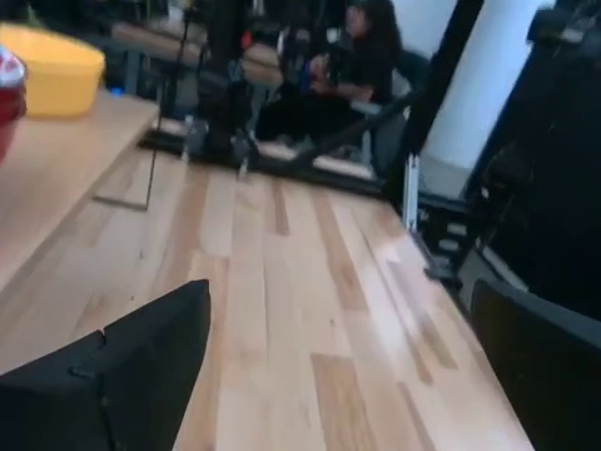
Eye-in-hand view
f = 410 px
The image puts the surface at x=149, y=300 at a depth of 415mm.
Given the surface at x=381, y=312 and the surface at x=227, y=406, the farther one from the lens is the surface at x=381, y=312.
As for the surface at x=376, y=262 and the surface at x=119, y=82, the farther away is the surface at x=119, y=82.
Looking at the surface at x=545, y=313 and the surface at x=178, y=217, what sits nearer the lens is the surface at x=545, y=313.
The surface at x=545, y=313 and the surface at x=178, y=217 sit about 538mm from each other.
